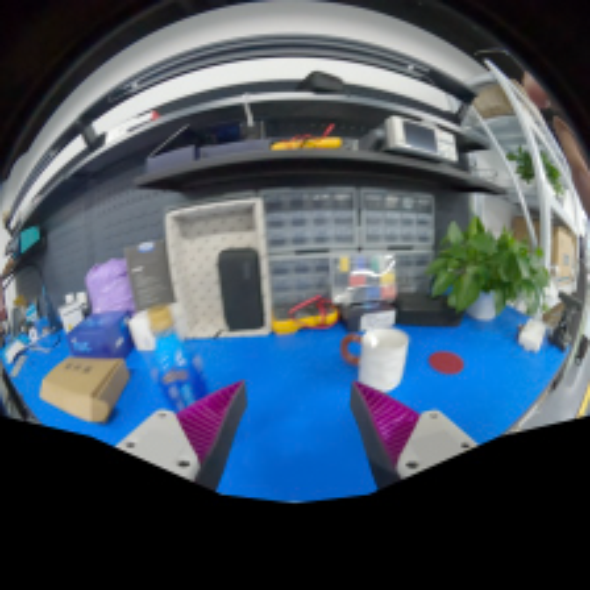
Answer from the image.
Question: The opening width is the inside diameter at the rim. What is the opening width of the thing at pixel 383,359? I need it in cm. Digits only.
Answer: 7

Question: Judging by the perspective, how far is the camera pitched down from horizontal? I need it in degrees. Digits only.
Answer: 19

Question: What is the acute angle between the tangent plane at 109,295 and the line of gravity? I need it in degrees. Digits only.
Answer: 9

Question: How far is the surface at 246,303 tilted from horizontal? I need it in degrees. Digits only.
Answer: 90

